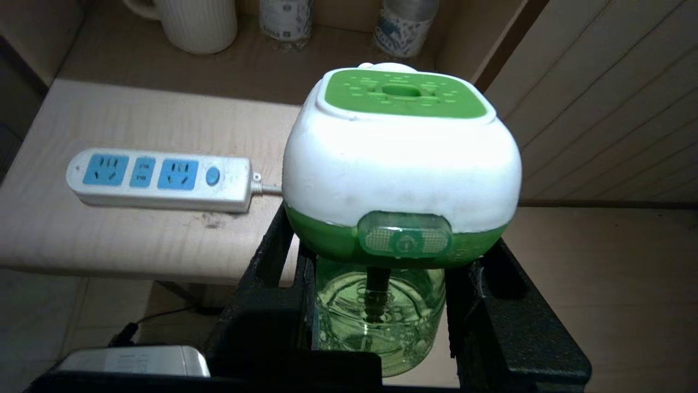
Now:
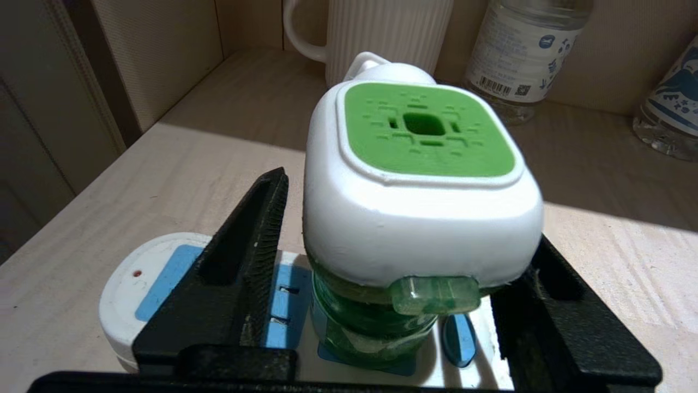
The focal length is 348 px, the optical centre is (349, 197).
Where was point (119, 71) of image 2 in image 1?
[21, 57]
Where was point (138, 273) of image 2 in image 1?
[78, 167]
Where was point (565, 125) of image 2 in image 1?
[328, 49]
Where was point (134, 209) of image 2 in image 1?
[63, 137]
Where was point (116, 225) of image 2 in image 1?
[57, 147]
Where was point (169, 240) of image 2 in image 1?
[88, 151]
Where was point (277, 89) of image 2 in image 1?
[133, 40]
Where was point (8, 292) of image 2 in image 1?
[18, 183]
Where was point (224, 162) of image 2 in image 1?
[107, 102]
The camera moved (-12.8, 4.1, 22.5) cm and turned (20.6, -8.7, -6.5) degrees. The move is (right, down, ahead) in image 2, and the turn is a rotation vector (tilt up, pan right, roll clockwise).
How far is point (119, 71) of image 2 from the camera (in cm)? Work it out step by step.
Match in image 1: (21, 57)
Lens distortion: small
Corrected for the turn = (21, 57) rotated by (-20.6, 8.7, 6.5) degrees = (137, 170)
Shift in y = 170 - 71 = 99 px
Pixels from centre = 170 - 197 = -27 px
Depth = (focal length × move down - pixels from centre × move ahead) / shift = (348 × 4.1 - (-27) × 22.5) / 99 = (1426.8 - (-607.5)) / 99 = 2034.3 / 99 = 20.5 cm
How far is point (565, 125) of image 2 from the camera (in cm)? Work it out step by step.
Match in image 1: (328, 49)
Lens distortion: small
Corrected for the turn = (328, 49) rotated by (-20.6, 8.7, 6.5) degrees = (390, 183)
Shift in x = 390 - 565 = -175 px
Pixels from centre = 390 - 349 = 41 px
Depth = (focal length × move right - pixels from centre × move ahead) / shift = (348 × (-12.8) - 41 × 22.5) / (-175) = (-4454.4 - 922.5) / (-175) = -5376.9 / (-175) = 30.7 cm
